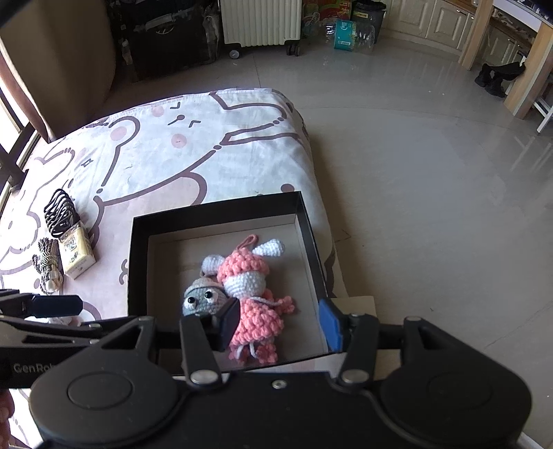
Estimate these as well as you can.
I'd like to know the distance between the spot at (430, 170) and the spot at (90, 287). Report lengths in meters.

0.841

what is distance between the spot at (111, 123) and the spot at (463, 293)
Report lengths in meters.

0.911

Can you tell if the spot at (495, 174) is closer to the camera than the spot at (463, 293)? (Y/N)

N

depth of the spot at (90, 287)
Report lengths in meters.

0.295

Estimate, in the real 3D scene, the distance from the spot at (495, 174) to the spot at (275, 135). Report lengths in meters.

0.814

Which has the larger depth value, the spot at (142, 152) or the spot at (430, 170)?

spot at (430, 170)

